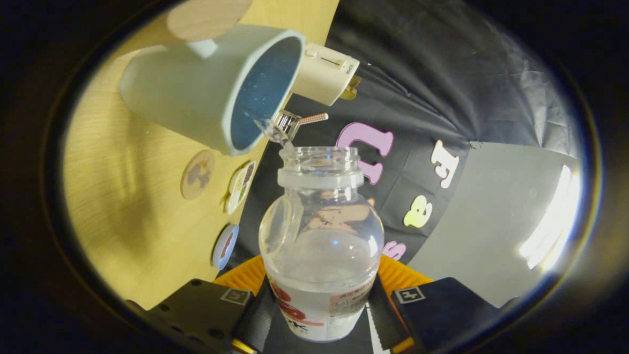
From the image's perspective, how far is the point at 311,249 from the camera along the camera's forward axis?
7.4 cm

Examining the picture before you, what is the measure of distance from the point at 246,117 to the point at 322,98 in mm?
442

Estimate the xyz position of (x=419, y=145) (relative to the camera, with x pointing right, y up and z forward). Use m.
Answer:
(0.641, 0.231, 0.932)

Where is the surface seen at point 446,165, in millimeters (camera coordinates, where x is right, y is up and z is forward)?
(952, 102, 1007)

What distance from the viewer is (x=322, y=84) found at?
1.226ft

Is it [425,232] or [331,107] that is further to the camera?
[425,232]

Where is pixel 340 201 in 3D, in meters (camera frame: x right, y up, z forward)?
(0.012, -0.013, 0.080)

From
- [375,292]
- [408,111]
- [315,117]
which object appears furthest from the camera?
[408,111]

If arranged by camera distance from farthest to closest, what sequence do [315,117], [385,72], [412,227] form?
[412,227] > [385,72] > [315,117]

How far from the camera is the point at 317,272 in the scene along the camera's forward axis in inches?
2.75

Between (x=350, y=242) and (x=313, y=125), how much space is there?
2.646 feet

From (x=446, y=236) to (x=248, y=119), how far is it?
1623mm

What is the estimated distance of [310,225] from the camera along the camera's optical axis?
0.253 feet

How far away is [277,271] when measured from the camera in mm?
76

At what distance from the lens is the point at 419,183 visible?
38.79 inches

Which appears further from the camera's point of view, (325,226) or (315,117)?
(315,117)

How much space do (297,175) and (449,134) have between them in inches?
53.43

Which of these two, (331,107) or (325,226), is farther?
(331,107)

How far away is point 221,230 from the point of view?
406 millimetres

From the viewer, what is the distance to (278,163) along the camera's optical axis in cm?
80.8

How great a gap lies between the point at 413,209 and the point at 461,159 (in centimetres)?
64.6

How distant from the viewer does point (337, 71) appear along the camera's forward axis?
339mm

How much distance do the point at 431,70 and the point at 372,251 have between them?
3.230 feet
